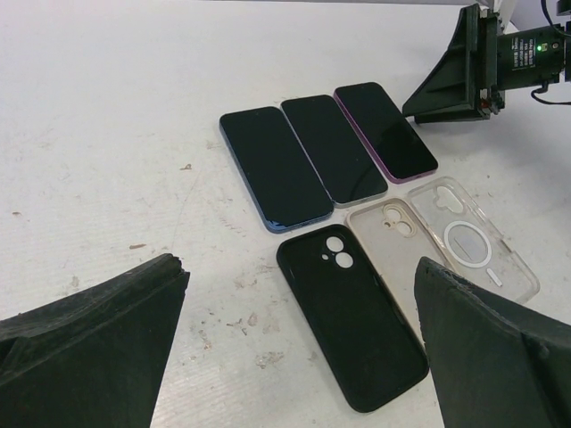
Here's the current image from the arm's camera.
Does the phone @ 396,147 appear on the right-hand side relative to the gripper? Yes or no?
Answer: Yes
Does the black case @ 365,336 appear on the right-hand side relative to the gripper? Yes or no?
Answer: Yes
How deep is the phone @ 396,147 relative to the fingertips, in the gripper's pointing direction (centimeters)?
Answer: 26.2 cm
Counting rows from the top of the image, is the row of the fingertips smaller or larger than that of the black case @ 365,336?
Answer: Smaller
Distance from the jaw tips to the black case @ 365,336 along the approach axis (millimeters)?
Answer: 44 mm
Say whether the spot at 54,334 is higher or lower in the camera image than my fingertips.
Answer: Lower
